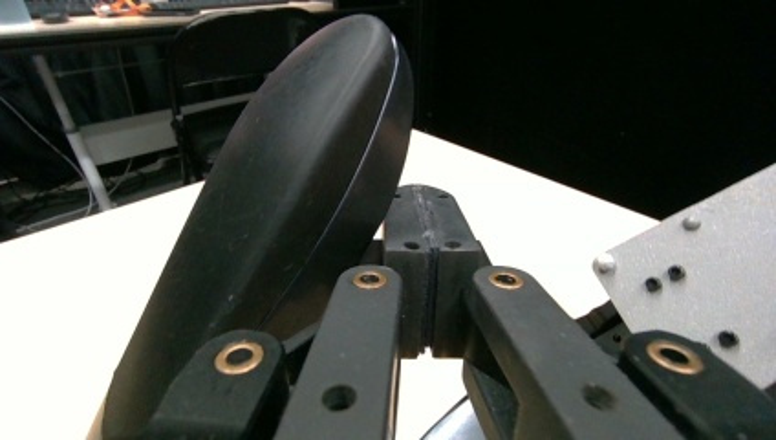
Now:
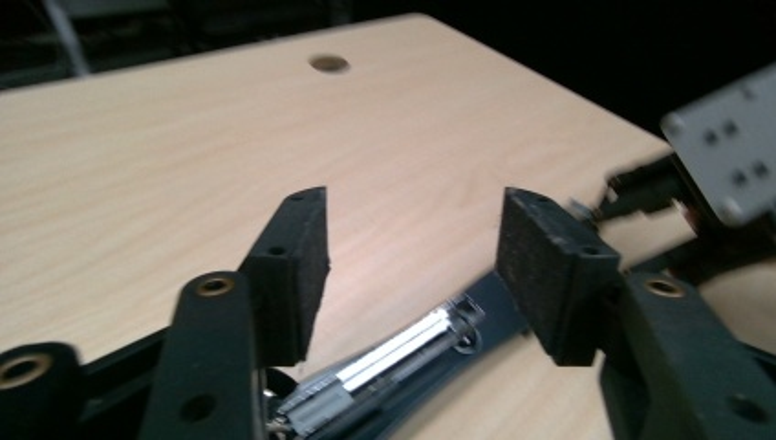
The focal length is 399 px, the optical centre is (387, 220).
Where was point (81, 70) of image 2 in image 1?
[104, 206]
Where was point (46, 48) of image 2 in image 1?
[81, 192]
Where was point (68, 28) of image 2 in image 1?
[94, 173]
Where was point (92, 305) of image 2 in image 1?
out of view
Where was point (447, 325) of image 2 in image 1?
out of view
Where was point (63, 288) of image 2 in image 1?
out of view
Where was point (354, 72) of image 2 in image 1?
hidden
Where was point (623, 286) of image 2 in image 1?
on the gripper
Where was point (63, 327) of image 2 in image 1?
out of view
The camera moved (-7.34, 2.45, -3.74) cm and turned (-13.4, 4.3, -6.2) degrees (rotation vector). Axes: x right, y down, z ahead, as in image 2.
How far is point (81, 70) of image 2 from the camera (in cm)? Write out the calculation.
In image 1: (104, 206)
Lens distortion: small
With the camera's turn undone = (104, 206) rotated by (13.4, -4.3, 6.2) degrees = (50, 70)
Parallax in x = 50 − 81 = -31 px
Pixels from centre = 50 − 387 = -337 px
Depth = (focal length × move right − pixels from centre × move ahead) / parallax = (399 × (-7.34) − (-337) × (-3.74)) / (-31) = (-2928.66 − 1260.38) / (-31) = -4189.04 / (-31) = 135.1 cm
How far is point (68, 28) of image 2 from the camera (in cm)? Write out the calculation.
In image 1: (94, 173)
Lens distortion: small
With the camera's turn undone = (94, 173) rotated by (13.4, -4.3, 6.2) degrees = (35, 29)
Parallax in x = 35 − 68 = -33 px
Pixels from centre = 35 − 387 = -352 px
Depth = (focal length × move right − pixels from centre × move ahead) / parallax = (399 × (-7.34) − (-352) × (-3.74)) / (-33) = (-2928.66 − 1316.48) / (-33) = -4245.14 / (-33) = 128.6 cm
